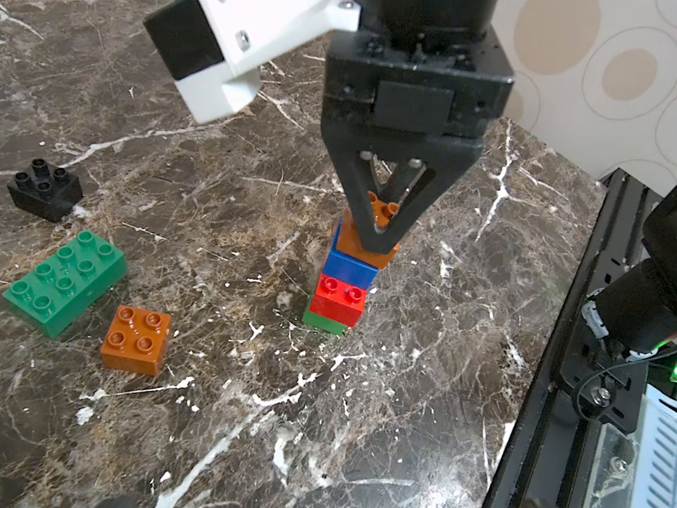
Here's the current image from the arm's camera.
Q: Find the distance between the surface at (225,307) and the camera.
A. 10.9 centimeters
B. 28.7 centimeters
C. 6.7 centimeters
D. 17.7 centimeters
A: B.
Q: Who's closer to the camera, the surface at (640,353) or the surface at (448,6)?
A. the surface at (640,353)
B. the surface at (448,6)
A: B.
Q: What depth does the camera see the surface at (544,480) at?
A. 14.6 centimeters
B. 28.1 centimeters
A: B.
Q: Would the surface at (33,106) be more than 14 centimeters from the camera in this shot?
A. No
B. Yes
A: B.
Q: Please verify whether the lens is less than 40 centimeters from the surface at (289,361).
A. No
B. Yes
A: B.
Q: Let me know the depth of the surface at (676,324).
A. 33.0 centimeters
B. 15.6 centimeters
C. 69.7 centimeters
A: A.
